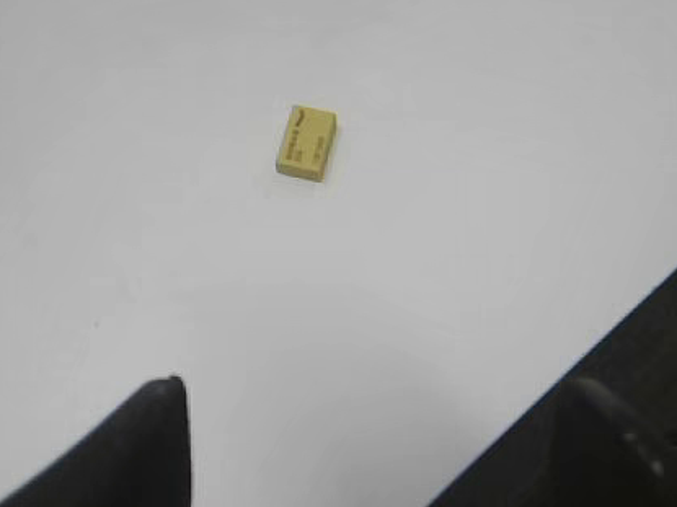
The 3D distance between the surface at <376, 284> and the surface at <243, 396> comes to 7.3 cm.
Looking through the camera, the surface at <376, 284> is about 34.5 cm away.
In this photo, of the surface at <552, 101> and the surface at <243, 396>, the one closer to the camera is the surface at <243, 396>.
